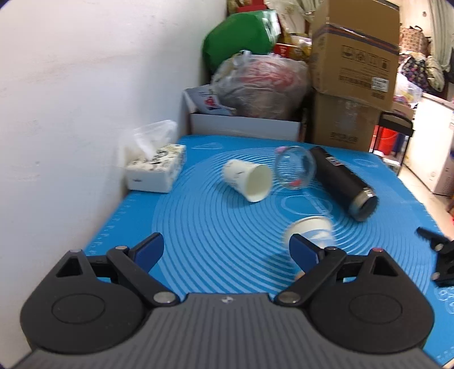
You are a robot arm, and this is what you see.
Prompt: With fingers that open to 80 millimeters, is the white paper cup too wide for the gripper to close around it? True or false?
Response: False.

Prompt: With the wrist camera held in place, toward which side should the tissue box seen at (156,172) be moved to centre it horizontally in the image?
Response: Right.

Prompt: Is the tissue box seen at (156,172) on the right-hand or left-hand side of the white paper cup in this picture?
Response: Left.

